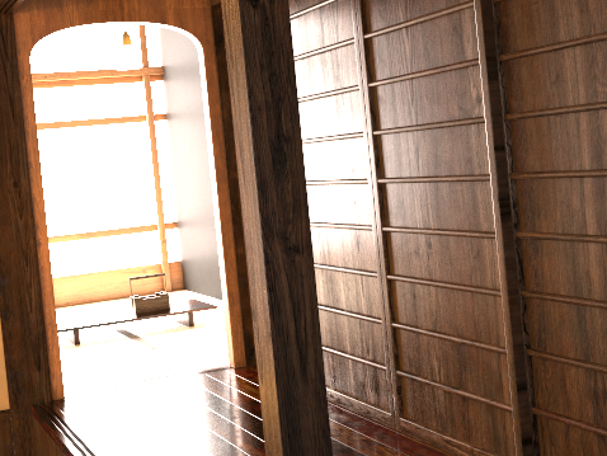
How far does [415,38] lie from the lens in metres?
4.05

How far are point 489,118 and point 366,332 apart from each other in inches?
57.6

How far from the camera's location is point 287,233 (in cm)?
225

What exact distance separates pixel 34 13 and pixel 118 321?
8.89ft

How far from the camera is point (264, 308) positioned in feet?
7.41

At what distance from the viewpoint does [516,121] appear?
3571 mm

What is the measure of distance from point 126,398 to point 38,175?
122cm

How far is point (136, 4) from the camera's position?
606 cm

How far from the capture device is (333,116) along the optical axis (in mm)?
4849

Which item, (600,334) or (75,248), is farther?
(75,248)

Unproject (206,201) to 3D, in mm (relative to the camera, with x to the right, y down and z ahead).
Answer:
(-812, -228, 9549)

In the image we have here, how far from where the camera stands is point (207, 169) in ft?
30.9

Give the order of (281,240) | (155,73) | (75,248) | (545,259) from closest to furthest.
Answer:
1. (281,240)
2. (545,259)
3. (155,73)
4. (75,248)

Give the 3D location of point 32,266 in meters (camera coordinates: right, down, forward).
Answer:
(-1.38, 0.19, 5.90)

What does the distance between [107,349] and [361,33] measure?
3.73 m

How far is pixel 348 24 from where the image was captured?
15.1 ft

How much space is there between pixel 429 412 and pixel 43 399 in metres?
2.44

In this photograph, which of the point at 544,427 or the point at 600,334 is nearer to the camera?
the point at 600,334

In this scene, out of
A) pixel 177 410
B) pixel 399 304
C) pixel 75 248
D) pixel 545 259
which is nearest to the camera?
pixel 545 259

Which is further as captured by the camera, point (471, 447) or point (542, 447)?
point (471, 447)

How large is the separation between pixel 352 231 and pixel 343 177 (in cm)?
24

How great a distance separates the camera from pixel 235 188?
6274 mm

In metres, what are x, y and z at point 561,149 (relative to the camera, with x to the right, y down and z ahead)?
(0.78, -0.24, 3.35)
